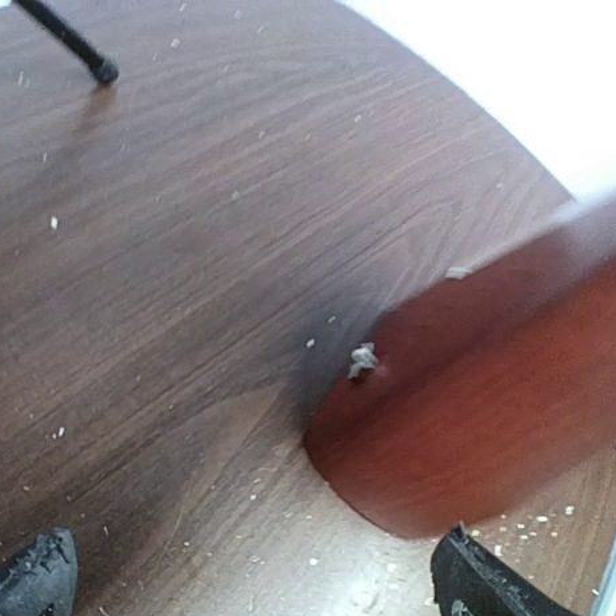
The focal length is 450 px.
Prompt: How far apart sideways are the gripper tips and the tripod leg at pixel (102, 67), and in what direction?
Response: left 10.6 centimeters

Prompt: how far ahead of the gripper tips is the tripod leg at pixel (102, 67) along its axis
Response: approx. 24.7 centimeters

